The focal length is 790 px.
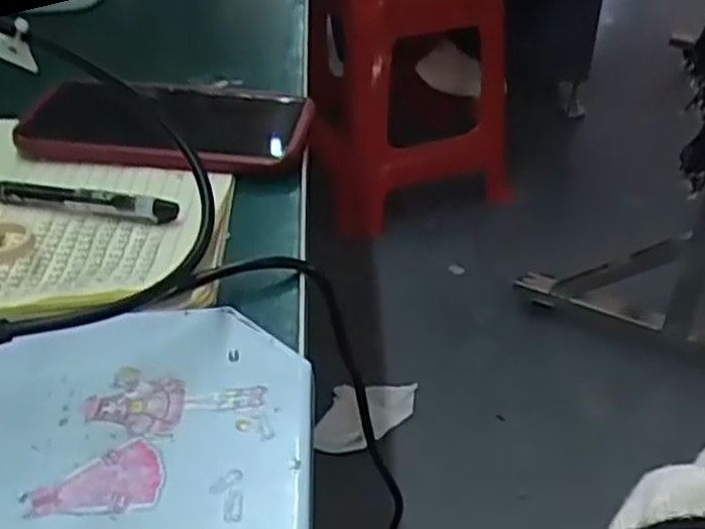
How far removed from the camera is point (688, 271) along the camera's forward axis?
1.215m

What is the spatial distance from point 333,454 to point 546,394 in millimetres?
360

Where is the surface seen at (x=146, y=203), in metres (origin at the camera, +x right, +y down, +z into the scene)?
(-0.104, -0.031, 0.404)

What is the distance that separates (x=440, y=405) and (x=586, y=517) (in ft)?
0.924

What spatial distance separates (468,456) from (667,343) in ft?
1.244

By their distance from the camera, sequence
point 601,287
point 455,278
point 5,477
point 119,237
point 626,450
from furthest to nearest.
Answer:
1. point 455,278
2. point 601,287
3. point 626,450
4. point 119,237
5. point 5,477

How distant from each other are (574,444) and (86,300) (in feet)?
3.395

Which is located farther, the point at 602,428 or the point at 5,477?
the point at 602,428

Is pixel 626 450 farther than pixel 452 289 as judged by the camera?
No

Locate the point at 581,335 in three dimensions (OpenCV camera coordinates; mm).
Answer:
(392, 122, 1344)

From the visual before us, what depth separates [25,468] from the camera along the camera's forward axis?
28.1 cm

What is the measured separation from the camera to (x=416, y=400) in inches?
51.36

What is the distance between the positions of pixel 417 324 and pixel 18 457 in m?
1.281

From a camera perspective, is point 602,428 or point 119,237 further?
point 602,428

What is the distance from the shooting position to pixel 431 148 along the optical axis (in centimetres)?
148.8

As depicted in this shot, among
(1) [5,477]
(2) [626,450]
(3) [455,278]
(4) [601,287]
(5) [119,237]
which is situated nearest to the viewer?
(1) [5,477]

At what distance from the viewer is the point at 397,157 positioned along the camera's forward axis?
60.87 inches

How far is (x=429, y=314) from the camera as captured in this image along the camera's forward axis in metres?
1.551

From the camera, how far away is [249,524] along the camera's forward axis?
0.853 feet

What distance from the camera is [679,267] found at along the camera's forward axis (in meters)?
1.203

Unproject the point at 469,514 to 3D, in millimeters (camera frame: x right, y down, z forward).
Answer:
(181, 385, 1216)

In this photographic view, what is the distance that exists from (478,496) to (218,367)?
993mm

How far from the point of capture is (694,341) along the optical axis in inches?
50.34
